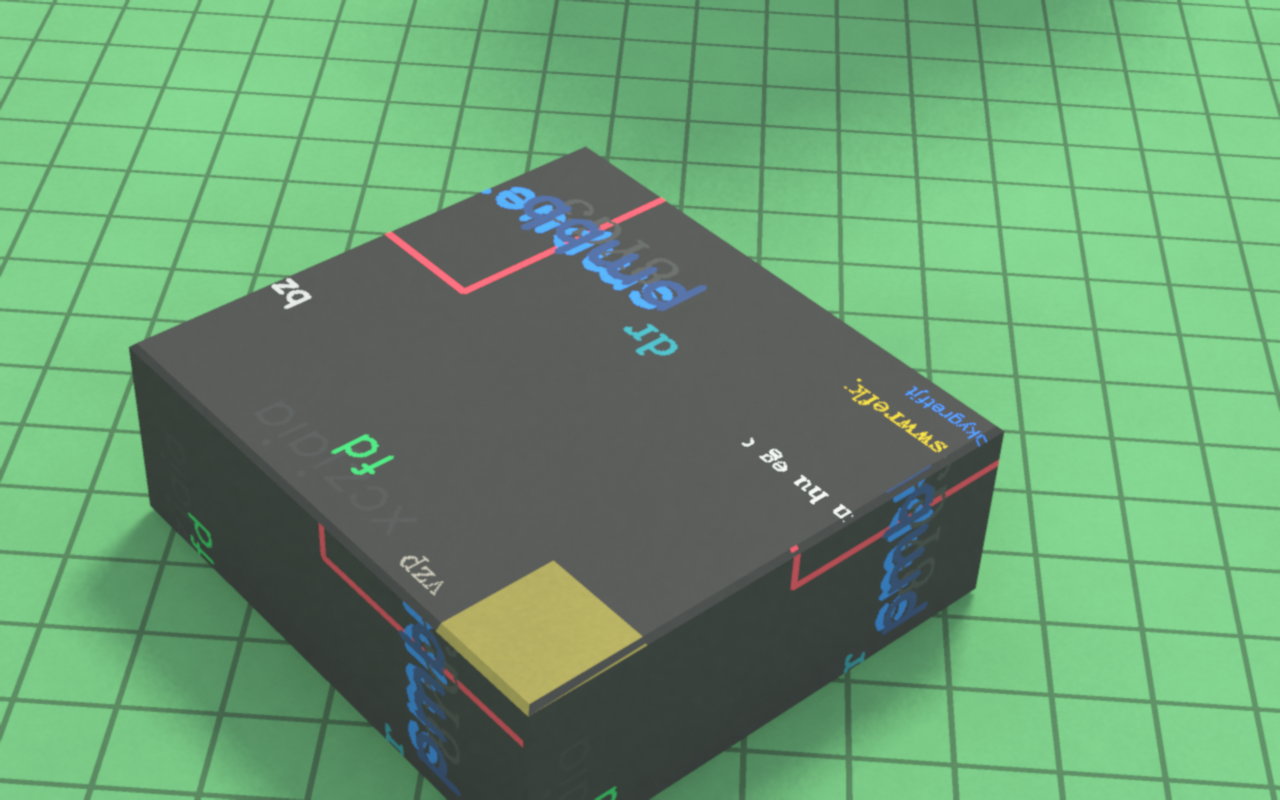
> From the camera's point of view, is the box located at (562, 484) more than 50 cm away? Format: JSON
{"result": false}
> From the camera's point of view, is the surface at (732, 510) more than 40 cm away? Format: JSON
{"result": false}
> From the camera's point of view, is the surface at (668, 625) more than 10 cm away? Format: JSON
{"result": true}
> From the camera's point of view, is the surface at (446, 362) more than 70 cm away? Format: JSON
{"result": false}
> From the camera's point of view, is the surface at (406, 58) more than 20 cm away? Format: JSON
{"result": true}
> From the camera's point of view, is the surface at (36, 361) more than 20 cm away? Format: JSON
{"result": true}
